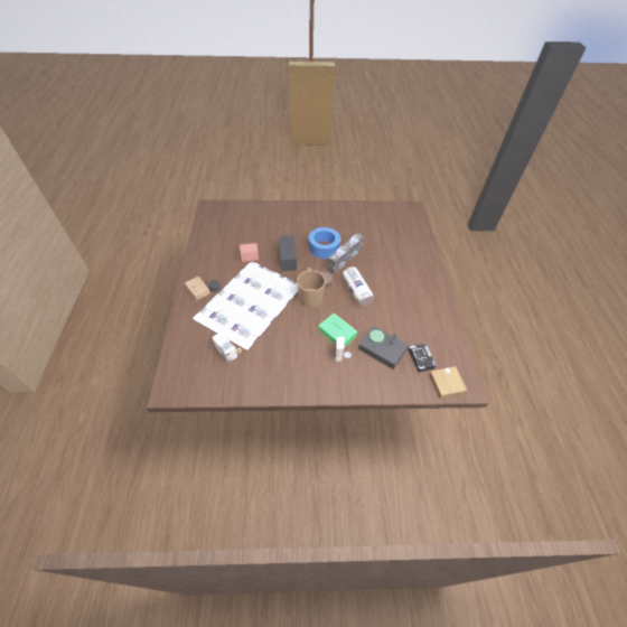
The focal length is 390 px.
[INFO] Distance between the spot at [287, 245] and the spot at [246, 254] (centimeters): 14.2
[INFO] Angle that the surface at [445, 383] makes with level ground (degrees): 1
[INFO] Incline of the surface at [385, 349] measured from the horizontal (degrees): 2
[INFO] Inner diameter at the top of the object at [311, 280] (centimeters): 8.2
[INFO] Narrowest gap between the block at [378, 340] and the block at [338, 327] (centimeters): 2.8
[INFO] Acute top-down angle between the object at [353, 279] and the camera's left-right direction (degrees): 68
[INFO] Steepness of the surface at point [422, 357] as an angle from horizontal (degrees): 1
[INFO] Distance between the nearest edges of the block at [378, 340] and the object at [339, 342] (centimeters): 5.0
